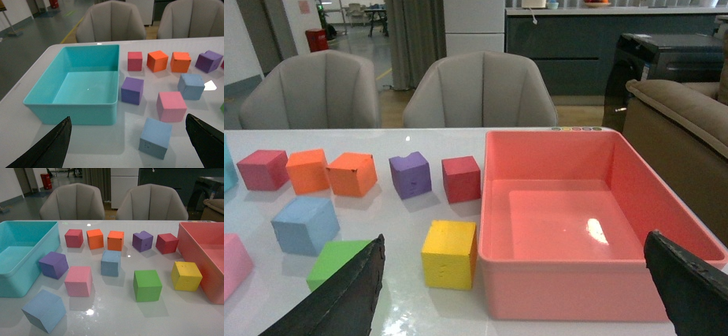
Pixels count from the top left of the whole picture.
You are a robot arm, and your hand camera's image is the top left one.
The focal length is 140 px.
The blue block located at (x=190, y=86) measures 8 centimeters across.
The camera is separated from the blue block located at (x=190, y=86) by 41 centimeters.
